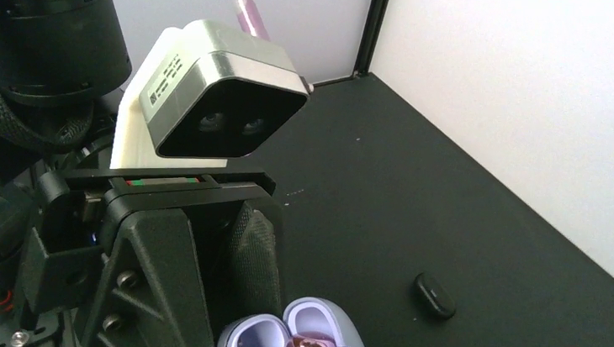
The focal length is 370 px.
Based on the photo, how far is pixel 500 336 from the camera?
1.569 ft

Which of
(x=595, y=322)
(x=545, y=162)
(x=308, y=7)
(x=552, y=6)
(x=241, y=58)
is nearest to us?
(x=241, y=58)

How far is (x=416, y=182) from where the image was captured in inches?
26.08

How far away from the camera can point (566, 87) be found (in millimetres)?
563

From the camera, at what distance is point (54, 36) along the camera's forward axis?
0.145 m

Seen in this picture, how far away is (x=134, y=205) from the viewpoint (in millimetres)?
122

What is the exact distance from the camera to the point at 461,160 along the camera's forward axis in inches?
28.61

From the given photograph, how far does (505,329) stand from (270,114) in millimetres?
512

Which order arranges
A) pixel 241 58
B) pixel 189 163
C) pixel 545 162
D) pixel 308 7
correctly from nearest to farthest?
pixel 241 58 → pixel 189 163 → pixel 545 162 → pixel 308 7

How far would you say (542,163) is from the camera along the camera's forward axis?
628 mm

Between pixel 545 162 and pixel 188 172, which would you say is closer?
pixel 188 172

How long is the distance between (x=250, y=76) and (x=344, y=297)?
0.435 meters

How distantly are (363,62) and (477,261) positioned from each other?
1.911 feet

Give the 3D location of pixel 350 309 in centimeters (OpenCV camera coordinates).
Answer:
(5.7, 17.8, 47.7)

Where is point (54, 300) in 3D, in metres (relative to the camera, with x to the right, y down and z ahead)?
(-0.086, 0.043, 0.126)

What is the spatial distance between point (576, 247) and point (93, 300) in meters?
0.720

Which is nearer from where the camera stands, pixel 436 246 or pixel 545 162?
pixel 436 246

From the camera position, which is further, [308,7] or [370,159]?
[308,7]

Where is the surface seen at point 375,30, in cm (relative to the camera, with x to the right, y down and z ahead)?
(16.9, -35.1, 87.9)

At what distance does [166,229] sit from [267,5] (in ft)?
2.240

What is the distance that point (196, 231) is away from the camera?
0.146m

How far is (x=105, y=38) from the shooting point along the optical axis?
158 millimetres

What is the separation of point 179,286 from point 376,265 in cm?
44.5
